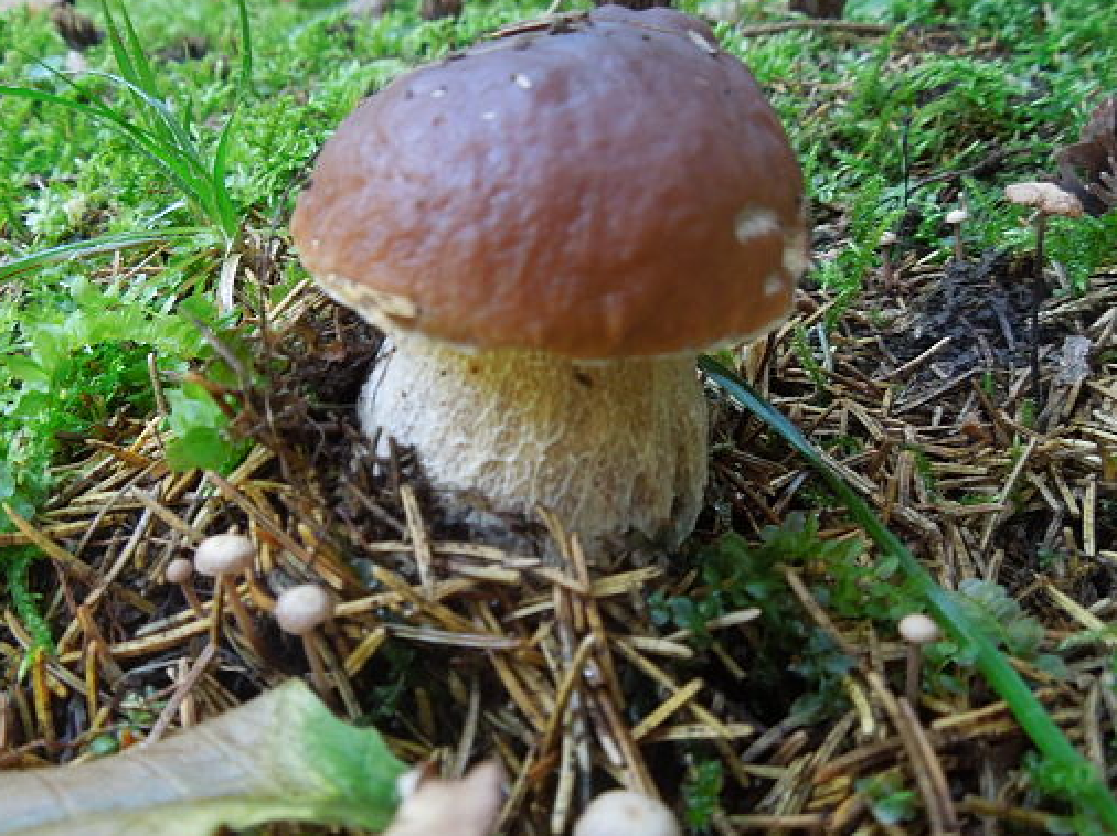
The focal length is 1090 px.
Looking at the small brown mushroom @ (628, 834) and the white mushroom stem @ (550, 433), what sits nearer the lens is the small brown mushroom.
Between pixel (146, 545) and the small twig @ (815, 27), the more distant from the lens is the small twig @ (815, 27).
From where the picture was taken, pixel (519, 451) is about 15.9 cm away.
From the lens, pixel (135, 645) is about 15.6 cm away.
